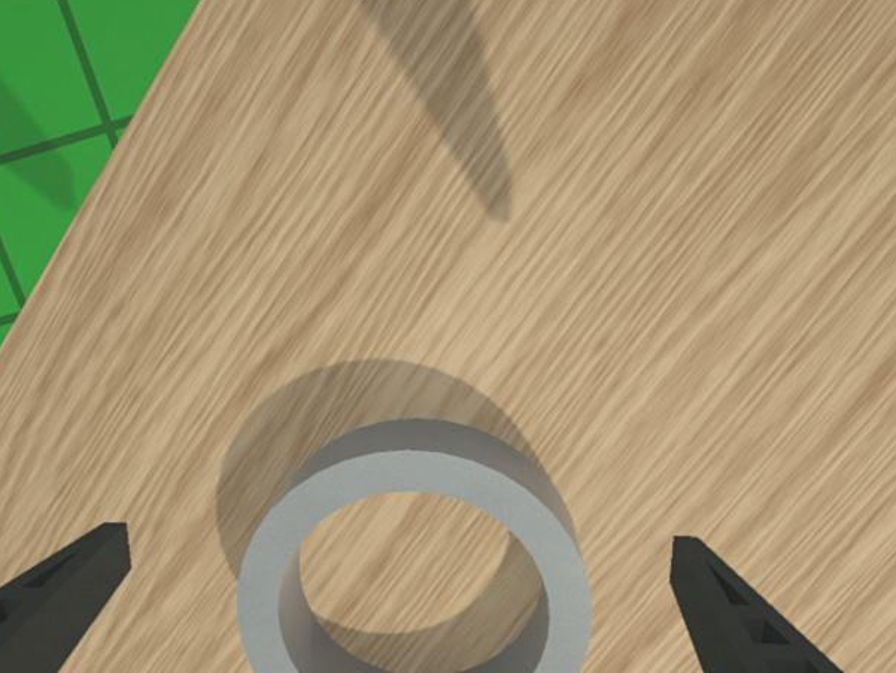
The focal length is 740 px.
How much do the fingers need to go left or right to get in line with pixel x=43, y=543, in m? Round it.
It comes to 0.12 m to the left.
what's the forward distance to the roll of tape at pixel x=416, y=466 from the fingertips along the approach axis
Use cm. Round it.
That'd be 5 cm.
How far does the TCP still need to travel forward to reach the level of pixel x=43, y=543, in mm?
77 mm more.
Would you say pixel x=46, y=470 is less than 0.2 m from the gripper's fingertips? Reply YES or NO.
YES
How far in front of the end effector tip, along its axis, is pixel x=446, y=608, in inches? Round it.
3 in from the fingertips.
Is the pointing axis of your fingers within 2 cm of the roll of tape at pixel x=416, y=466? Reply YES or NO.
YES
